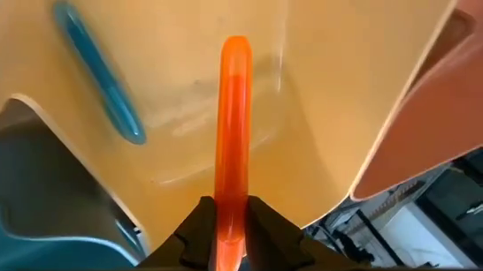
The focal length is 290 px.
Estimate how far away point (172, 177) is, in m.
0.233
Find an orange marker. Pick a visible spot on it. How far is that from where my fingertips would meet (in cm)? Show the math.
Where the fingertips would meet: pixel (232, 208), depth ~ 10.9 cm
Orange marker: pixel (232, 140), depth ~ 9.8 cm
Forward = object depth - fingertip depth = 9.8 - 10.9 = -1.1 cm
Right of the fingertips ~ -0.1 cm
Down from the fingertips ~ -2.5 cm
Total distance = sqrt(forward**2 + right**2 + down**2) = sqrt((-1.1)**2 + (-0.1)**2 + (-2.5)**2) = 2.7 cm
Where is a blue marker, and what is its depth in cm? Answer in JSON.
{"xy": [101, 79], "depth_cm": 14.3}
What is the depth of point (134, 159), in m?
0.198
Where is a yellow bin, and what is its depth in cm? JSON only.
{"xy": [333, 97], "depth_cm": 16.6}
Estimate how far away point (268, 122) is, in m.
0.226
